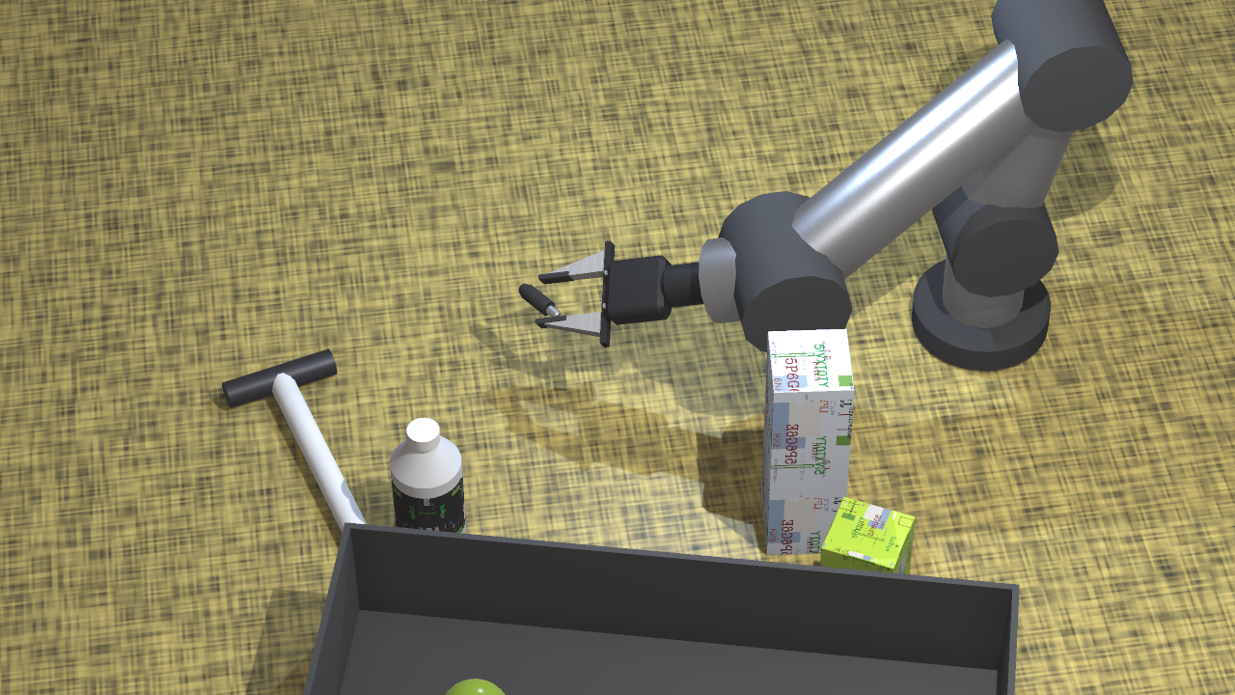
Is the bottle @ (427, 481) more distant from the camera than 190 cm?
A) No
B) Yes
B
Work out how far the plug @ (538, 300) is from the camera's viewpoint.
A) 516 cm
B) 289 cm
B
how far away is the hammer @ (301, 422) from the camera in this shot
A) 467 cm
B) 291 cm
B
Tell me how far into the scene the spot at (1113, 244) sits, measured from the camera.
A) 158 cm
B) 41 cm
C) 311 cm
D) 80 cm
C
